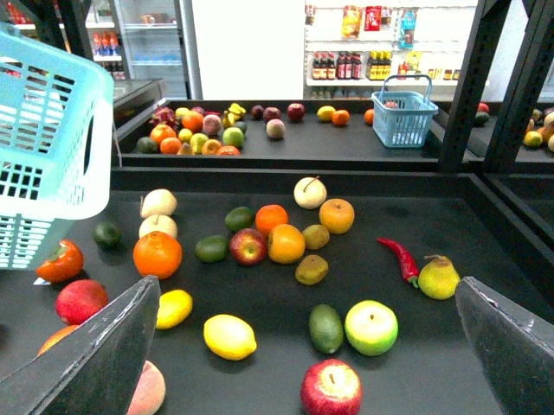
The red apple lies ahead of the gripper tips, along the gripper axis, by 198 millimetres.
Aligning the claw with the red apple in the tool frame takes 62 millimetres right and 360 millimetres down.
